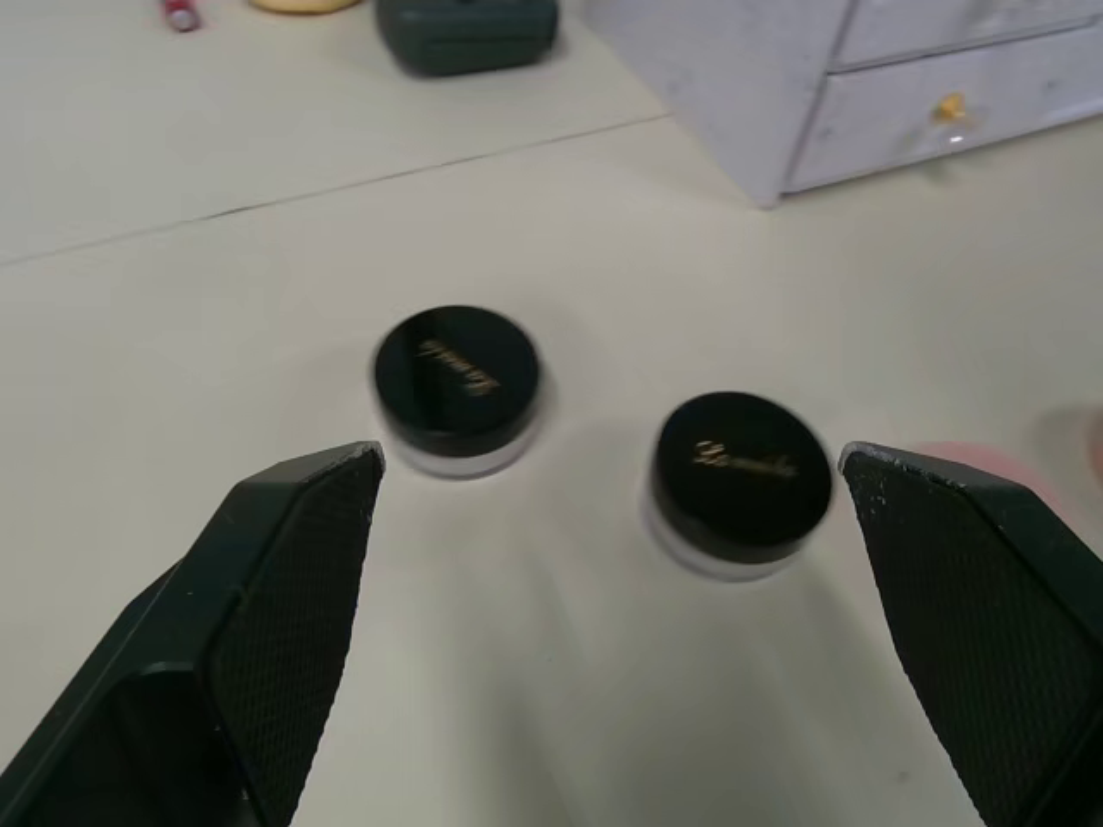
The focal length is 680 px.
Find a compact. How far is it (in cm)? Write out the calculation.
Position in the image: (457, 369)
Edge pixels: (457, 305), (457, 478)
Span in pixels = 478 - 305 = 173 px
Actual span ≈ 5.7 cm
Distance = focal length · actual span / span in pixels = 680 · 5.7 / 173 = 22.4 cm
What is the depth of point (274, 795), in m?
0.065
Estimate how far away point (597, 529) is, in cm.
20.8
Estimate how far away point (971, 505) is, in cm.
7.3
